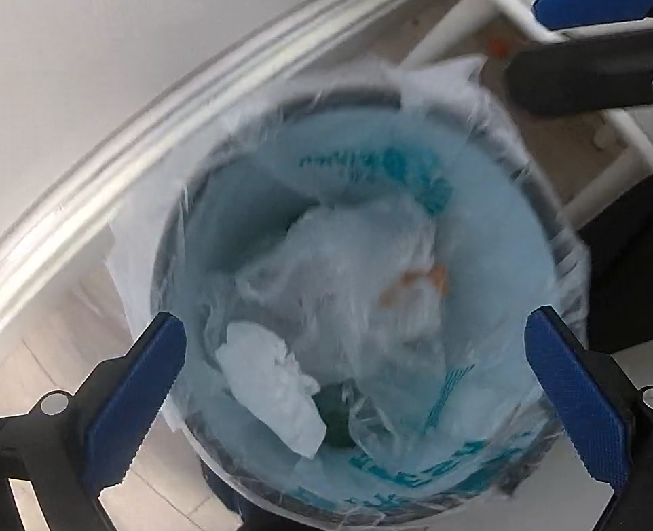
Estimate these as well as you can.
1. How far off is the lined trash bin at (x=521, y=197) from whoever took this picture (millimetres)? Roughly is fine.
251 mm.
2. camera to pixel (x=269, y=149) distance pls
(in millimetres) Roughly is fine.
Close to 229 mm.
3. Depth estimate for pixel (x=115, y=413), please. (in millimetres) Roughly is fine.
It's 74 mm away.
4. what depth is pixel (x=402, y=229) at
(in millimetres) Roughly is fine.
The depth is 300 mm.
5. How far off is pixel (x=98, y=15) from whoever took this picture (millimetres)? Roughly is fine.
Around 247 mm.
